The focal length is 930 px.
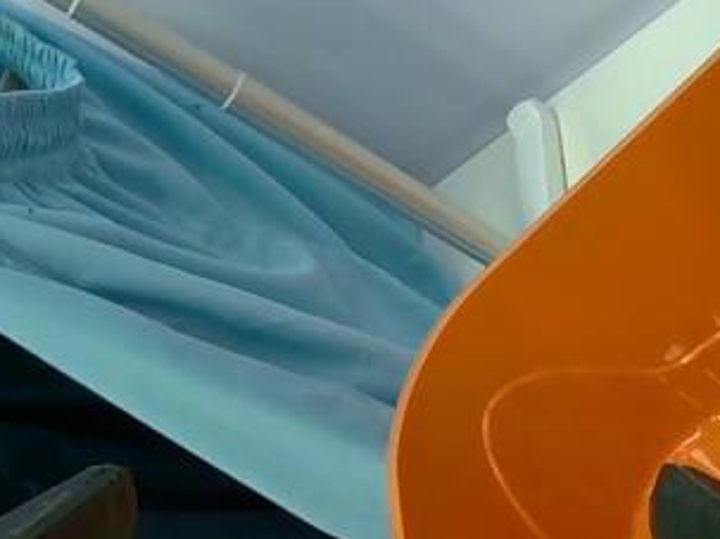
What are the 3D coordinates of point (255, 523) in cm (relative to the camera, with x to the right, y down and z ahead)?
(-6.5, 15.9, 57.2)

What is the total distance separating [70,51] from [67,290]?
217mm

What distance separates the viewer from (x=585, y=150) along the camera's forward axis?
2.250 feet

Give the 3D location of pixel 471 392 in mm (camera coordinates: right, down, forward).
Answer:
(49, 55, 407)

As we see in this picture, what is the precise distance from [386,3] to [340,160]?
25.6cm

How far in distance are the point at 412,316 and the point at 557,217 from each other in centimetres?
26.3

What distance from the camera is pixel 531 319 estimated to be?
0.40m

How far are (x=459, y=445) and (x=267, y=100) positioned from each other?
0.748 ft

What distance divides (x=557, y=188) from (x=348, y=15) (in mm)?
230

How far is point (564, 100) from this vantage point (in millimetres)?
743

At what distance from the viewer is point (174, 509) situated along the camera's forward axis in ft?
1.84

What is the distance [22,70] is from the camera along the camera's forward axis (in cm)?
56.4

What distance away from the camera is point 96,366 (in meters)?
0.42

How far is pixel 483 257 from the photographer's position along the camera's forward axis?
59.5 centimetres

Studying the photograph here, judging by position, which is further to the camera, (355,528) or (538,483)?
(355,528)

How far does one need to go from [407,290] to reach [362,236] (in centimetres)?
5.9

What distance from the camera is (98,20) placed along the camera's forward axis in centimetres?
48.8

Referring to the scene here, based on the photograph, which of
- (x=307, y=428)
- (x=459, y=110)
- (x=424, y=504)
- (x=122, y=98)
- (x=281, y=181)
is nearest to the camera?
(x=424, y=504)

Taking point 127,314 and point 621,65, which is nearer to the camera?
point 127,314

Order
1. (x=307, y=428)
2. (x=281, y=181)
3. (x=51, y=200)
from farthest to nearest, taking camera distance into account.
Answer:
1. (x=281, y=181)
2. (x=51, y=200)
3. (x=307, y=428)

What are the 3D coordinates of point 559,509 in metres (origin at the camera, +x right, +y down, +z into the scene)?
(0.092, 0.110, 0.415)

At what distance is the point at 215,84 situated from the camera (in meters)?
0.51
